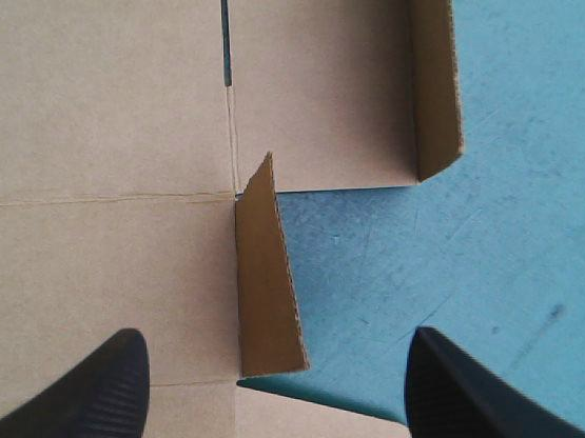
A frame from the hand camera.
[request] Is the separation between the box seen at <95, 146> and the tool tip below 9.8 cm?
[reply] No
